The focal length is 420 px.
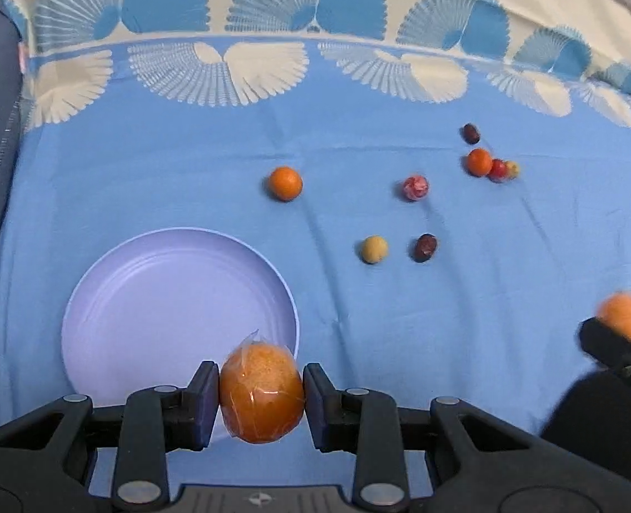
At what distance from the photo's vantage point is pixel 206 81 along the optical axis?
544mm

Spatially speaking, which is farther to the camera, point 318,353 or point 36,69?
point 36,69

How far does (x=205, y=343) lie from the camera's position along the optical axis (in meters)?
0.335

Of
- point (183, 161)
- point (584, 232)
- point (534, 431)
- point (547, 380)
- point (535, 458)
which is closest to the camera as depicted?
point (535, 458)

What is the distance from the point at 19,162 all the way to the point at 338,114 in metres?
0.425

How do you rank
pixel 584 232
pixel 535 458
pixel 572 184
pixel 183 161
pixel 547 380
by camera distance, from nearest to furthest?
pixel 535 458, pixel 547 380, pixel 183 161, pixel 584 232, pixel 572 184

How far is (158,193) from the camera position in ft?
1.394

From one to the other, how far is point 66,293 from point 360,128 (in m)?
0.411

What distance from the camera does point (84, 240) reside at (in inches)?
14.66

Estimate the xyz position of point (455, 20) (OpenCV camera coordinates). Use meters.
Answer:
(0.279, -0.448, 0.665)

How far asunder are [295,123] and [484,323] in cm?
33.7

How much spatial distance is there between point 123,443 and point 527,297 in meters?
0.458

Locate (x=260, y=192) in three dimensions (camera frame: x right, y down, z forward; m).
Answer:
(-0.060, -0.071, 0.450)

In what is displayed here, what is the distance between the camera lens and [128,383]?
0.982 ft

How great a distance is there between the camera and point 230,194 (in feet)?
1.450

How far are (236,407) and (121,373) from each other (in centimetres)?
22.9

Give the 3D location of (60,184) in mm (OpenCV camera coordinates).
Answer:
(-290, -87, 405)

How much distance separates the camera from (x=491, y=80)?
2.280ft

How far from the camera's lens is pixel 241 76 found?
55.9cm

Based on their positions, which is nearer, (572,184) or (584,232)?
(584,232)

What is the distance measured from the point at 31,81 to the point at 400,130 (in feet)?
1.783

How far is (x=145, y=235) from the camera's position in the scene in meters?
0.357

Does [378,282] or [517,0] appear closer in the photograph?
[378,282]
